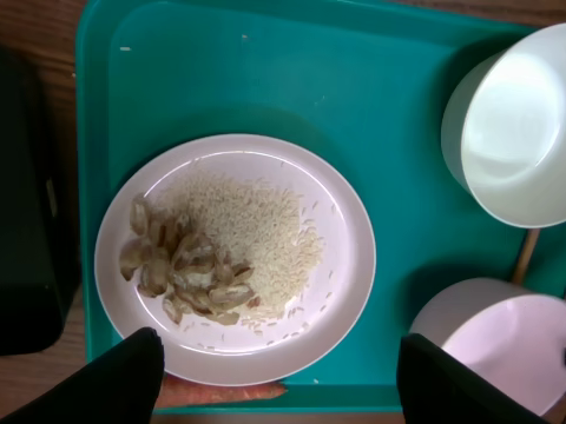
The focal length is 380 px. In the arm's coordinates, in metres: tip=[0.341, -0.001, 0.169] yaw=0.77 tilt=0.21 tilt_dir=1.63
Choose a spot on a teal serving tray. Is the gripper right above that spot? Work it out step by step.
Teal serving tray: pixel (326, 74)
Going straight down, the gripper lands at: (246, 191)
Offset right in the picture ≈ 0.051 m
Offset up in the picture ≈ 0.072 m
Picture right, in the arm's axes = (cos(yaw), sin(yaw)) = (cos(0.77), sin(0.77)) = (0.718, 0.696)
Picture up, in the arm's axes = (-sin(yaw), cos(yaw)) = (-0.696, 0.718)
Move = offset right × picture right + offset up × picture up = 0.051 × (0.718, 0.696) + 0.072 × (-0.696, 0.718) = (-0.013, 0.087) m
Target = tip + move = (0.341, -0.001) + (-0.013, 0.087) = (0.328, 0.086) m
Distance to move = √((-0.013)² + 0.087²) = 0.088 m
Lined up (within 0.02 m)? 0.088 ≥ 0.02, so no
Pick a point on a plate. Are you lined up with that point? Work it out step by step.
Plate: pixel (218, 355)
Going straight down, the gripper lands at: (246, 191)
Offset right in the picture ≈ -0.023 m
Offset up in the picture ≈ -0.130 m
Picture right, in the arm's axes = (cos(yaw), sin(yaw)) = (cos(0.77), sin(0.77)) = (0.718, 0.696)
Picture up, in the arm's axes = (-sin(yaw), cos(yaw)) = (-0.696, 0.718)
Move = offset right × picture right + offset up × picture up = -0.023 × (0.718, 0.696) + (-0.130) × (-0.696, 0.718) = (0.074, -0.109) m
Target = tip + move = (0.341, -0.001) + (0.074, -0.109) = (0.415, -0.110) m
Distance to move = √(0.074² + (-0.109)²) = 0.132 m
Lined up (within 0.02 m)? 0.132 ≥ 0.02, so no
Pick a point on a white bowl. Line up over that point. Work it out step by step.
White bowl: pixel (546, 113)
Going straight down, the gripper lands at: (246, 191)
Offset right in the picture ≈ 0.208 m
Offset up in the picture ≈ 0.051 m
Picture right, in the arm's axes = (cos(yaw), sin(yaw)) = (cos(0.77), sin(0.77)) = (0.718, 0.696)
Picture up, in the arm's axes = (-sin(yaw), cos(yaw)) = (-0.696, 0.718)
Move = offset right × picture right + offset up × picture up = 0.208 × (0.718, 0.696) + 0.051 × (-0.696, 0.718) = (0.114, 0.181) m
Target = tip + move = (0.341, -0.001) + (0.114, 0.181) = (0.455, 0.180) m
Distance to move = √(0.114² + 0.181²) = 0.214 m
Lined up before the move (within 0.02 m)? 0.214 ≥ 0.02, so no
